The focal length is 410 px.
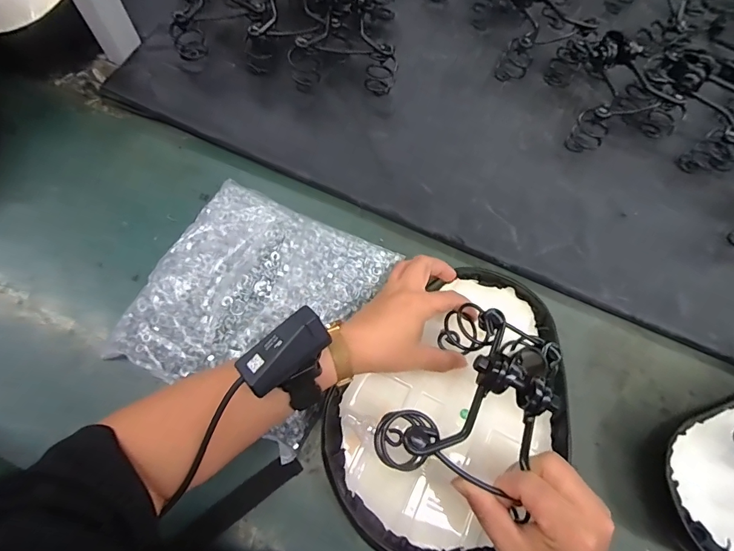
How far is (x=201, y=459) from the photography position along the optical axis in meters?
0.307

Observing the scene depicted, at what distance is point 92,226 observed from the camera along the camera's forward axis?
0.519 m

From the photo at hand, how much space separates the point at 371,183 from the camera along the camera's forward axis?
549 mm

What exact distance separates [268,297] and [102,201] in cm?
27.1

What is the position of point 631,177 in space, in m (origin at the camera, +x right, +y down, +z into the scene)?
(0.362, -0.135, 0.564)

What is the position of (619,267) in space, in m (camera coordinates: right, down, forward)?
(0.314, -0.009, 0.513)

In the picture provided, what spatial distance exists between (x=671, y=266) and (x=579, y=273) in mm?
128

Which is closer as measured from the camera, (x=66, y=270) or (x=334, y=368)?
(x=334, y=368)

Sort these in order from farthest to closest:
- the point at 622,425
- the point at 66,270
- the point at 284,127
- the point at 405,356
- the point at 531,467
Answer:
the point at 284,127 > the point at 66,270 > the point at 622,425 > the point at 405,356 > the point at 531,467

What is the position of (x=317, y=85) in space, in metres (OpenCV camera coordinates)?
(-0.072, -0.277, 0.601)

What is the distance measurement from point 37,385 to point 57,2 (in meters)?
0.494

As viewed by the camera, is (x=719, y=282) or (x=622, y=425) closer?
(x=622, y=425)

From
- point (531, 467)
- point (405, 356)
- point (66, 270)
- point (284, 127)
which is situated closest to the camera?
point (531, 467)

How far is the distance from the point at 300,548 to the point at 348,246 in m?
0.318

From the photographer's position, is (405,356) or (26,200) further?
(26,200)

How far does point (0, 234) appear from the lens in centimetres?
51.6

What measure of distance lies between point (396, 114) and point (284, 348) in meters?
0.419

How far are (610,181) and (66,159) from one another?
0.737m

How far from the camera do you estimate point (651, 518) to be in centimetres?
40.9

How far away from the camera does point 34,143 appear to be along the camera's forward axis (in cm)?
56.9

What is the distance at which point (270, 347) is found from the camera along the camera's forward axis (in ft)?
1.006

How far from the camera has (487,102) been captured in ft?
2.009

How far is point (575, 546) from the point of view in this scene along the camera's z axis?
26.6 centimetres
